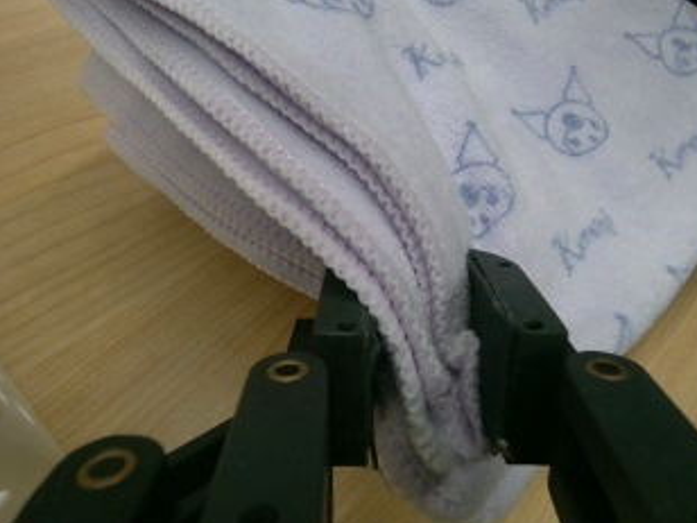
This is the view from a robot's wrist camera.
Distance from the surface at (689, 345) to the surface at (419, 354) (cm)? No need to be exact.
15 cm
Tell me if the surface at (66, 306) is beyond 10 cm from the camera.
Yep
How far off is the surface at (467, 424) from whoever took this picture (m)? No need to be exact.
0.09 m
